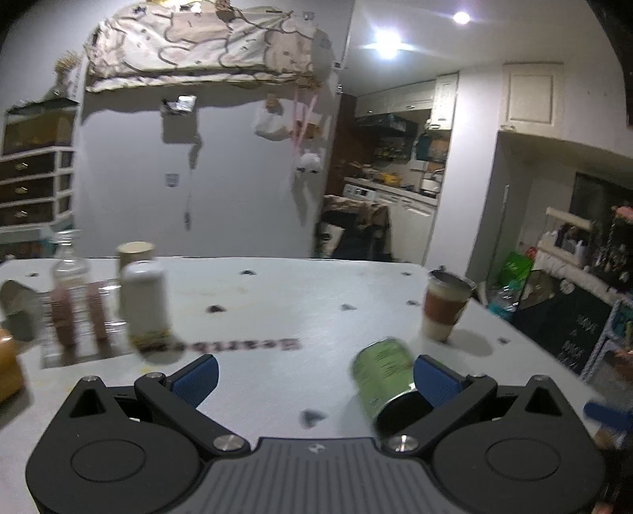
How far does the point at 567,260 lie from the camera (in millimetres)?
1159

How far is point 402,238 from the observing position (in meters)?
2.439

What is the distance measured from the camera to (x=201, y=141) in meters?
1.082

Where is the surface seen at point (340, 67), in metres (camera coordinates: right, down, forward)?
(0.106, -0.874, 1.151)

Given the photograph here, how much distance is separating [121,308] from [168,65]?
1.058 metres

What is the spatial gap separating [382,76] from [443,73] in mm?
664

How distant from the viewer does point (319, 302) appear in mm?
528

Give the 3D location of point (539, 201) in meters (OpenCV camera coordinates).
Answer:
(1.603, -0.448, 1.669)

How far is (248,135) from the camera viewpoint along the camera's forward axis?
1137 mm

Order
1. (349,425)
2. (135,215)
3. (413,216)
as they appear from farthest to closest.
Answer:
(413,216)
(135,215)
(349,425)

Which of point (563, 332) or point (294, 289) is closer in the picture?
point (294, 289)

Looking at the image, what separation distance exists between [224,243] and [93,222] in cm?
61.8

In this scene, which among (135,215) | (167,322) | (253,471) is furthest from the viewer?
(135,215)

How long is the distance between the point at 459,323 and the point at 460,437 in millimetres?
544

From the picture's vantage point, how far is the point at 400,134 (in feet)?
9.783

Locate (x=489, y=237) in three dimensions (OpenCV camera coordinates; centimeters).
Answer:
(113.1, -15.4, 171.4)

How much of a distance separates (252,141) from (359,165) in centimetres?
244.1

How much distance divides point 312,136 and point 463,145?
119.2cm

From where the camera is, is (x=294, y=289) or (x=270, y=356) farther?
(x=294, y=289)

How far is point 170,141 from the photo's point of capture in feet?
3.396

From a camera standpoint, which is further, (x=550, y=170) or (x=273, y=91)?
(x=550, y=170)

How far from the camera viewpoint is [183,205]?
3.748 ft

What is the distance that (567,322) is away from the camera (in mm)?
1106
